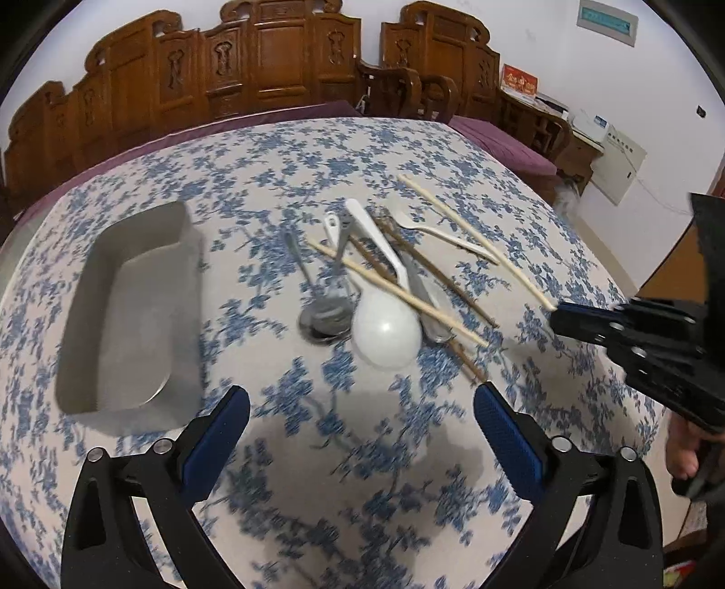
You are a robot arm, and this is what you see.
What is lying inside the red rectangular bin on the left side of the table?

The rectangular bin on the left is grey, not red, and it looks empty.

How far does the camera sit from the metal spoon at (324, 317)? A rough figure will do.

21 centimeters.

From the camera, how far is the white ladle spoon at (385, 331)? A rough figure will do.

20 centimeters.

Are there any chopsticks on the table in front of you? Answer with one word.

Yes

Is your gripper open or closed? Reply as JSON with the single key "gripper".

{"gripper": "open"}

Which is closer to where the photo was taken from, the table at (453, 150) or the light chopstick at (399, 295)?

The light chopstick.

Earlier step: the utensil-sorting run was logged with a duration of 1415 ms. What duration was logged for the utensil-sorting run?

The logged duration was 1415 ms.

